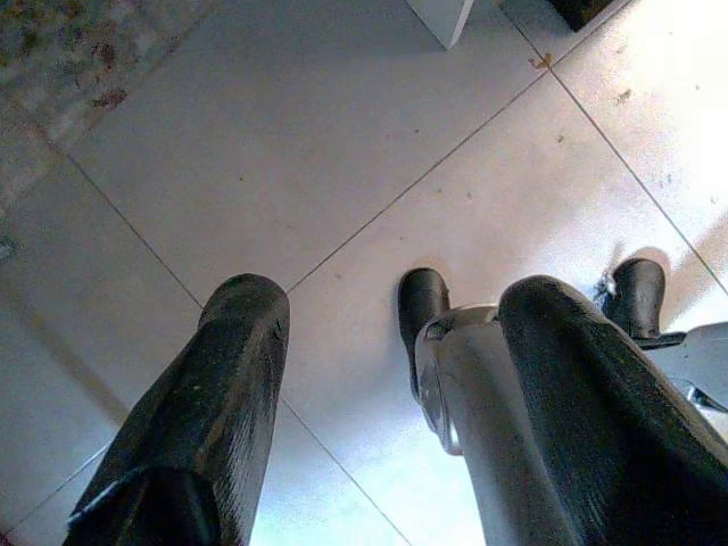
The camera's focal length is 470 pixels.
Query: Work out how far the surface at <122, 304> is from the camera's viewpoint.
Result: 0.672m
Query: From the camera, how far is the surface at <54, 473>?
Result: 0.701m
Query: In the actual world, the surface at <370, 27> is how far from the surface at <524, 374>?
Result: 0.634m
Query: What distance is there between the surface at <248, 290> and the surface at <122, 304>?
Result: 0.669m
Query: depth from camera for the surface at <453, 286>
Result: 0.635m
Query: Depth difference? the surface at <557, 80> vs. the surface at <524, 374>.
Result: 0.524m
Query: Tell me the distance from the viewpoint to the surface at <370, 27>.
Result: 0.620m
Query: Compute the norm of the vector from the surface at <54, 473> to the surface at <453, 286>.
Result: 0.663m
